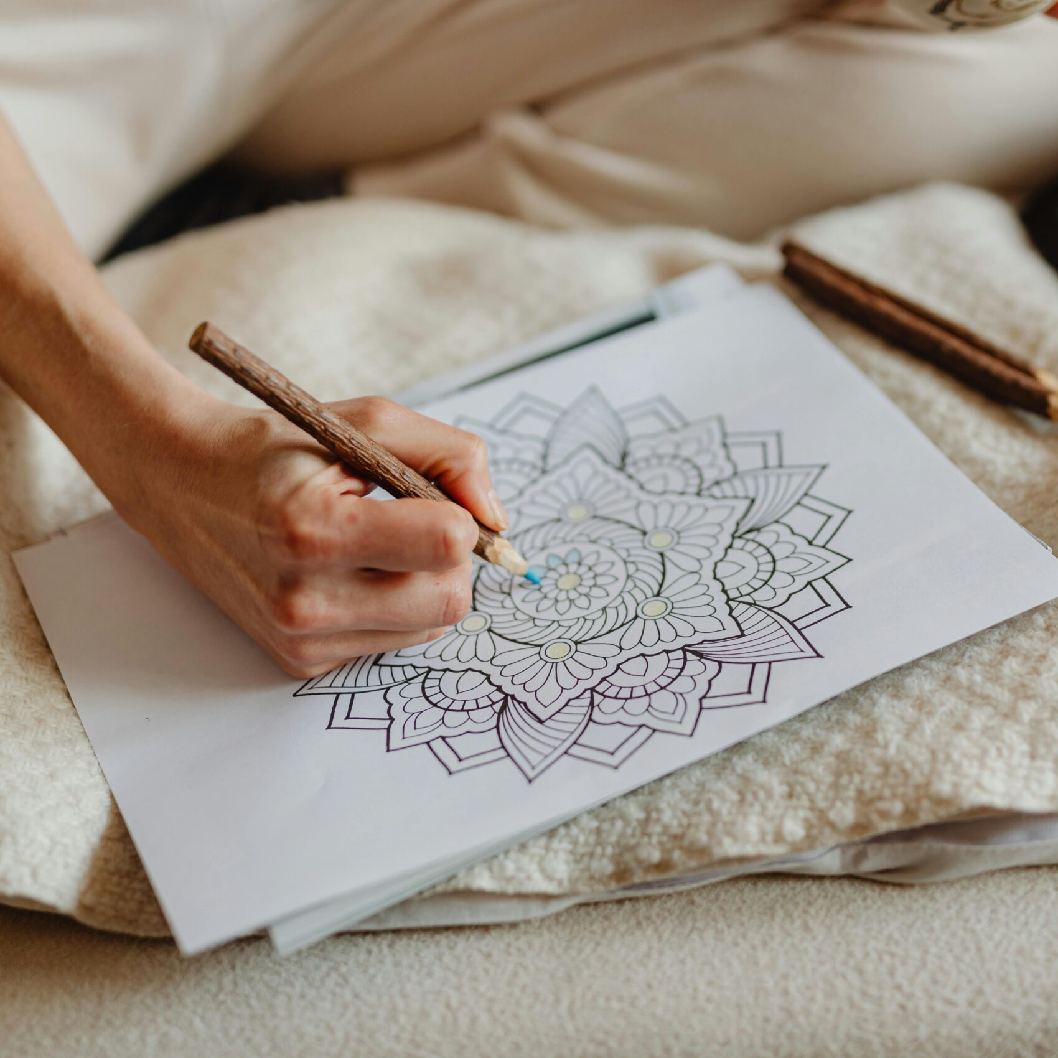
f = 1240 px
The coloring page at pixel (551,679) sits 0.380 m from the camera.
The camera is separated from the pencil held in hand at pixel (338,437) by 0.359 m.
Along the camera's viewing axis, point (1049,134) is 0.562 m out.
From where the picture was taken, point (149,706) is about 0.381 m away.
